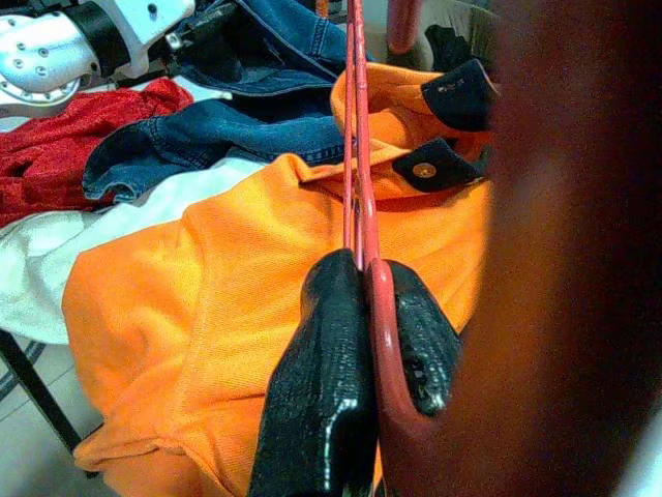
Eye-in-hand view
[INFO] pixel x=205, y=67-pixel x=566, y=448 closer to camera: Pixel x=566, y=448
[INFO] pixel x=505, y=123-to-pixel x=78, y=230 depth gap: 31.2 centimetres
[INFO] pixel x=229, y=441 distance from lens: 18.1 centimetres
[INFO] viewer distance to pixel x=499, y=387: 5.3 centimetres
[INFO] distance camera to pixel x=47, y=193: 39.2 centimetres
